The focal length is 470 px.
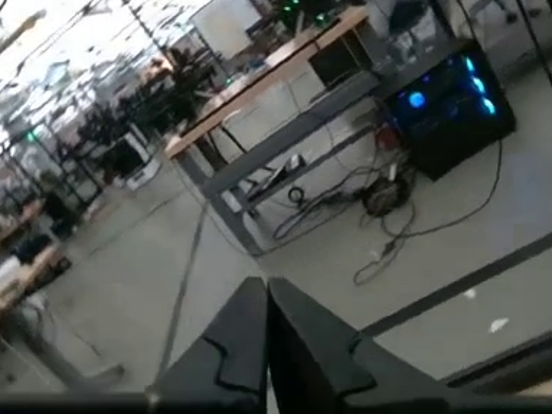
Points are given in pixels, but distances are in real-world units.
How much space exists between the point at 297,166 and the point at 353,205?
41.3 cm

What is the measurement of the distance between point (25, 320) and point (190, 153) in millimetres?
1312

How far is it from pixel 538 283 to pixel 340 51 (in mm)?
1538

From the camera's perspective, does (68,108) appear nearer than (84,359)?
No

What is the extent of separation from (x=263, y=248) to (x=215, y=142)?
2.587 feet

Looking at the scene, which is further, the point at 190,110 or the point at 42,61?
the point at 42,61

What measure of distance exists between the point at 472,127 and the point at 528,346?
2155 mm

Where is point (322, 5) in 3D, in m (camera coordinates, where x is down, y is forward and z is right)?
(-1.085, 2.564, 0.238)

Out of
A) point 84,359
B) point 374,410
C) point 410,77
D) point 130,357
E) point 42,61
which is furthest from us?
point 42,61

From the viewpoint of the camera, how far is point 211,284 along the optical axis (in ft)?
9.46

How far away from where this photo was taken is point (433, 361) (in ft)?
4.99

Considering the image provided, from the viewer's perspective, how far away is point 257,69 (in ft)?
8.19

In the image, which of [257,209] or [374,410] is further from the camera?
[257,209]

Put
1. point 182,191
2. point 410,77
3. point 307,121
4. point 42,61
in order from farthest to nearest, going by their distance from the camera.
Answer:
point 182,191 → point 42,61 → point 307,121 → point 410,77

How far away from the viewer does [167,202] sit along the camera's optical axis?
480.7 cm

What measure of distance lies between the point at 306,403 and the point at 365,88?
8.091 ft

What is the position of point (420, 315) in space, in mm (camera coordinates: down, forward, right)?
(382, 1712, 499)

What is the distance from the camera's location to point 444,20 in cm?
273.4

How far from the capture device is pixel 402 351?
5.324 ft

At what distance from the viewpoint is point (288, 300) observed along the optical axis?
0.299ft

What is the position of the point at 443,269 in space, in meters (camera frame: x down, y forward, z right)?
(0.233, 1.835, 0.617)

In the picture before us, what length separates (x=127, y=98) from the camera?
166.41 inches

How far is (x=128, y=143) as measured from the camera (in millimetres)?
4428
